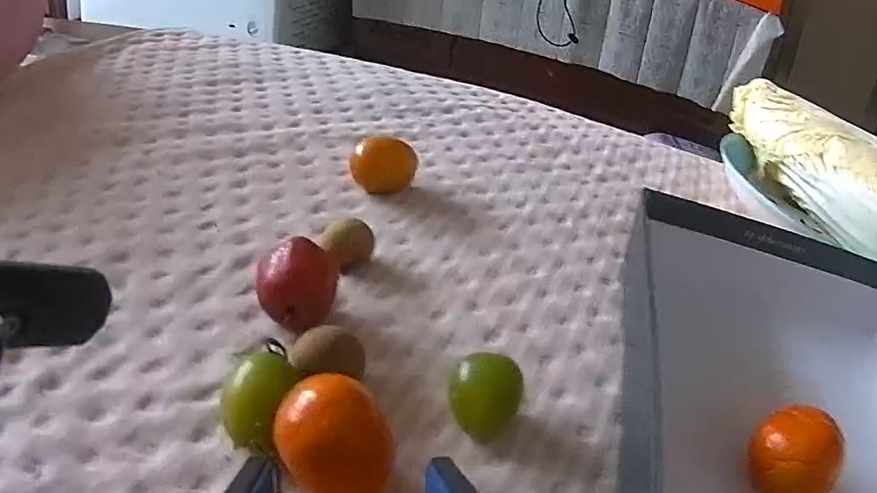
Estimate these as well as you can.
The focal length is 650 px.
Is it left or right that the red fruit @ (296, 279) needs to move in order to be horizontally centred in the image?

right

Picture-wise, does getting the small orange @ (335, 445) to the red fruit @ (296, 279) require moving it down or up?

up

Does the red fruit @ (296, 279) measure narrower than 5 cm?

yes

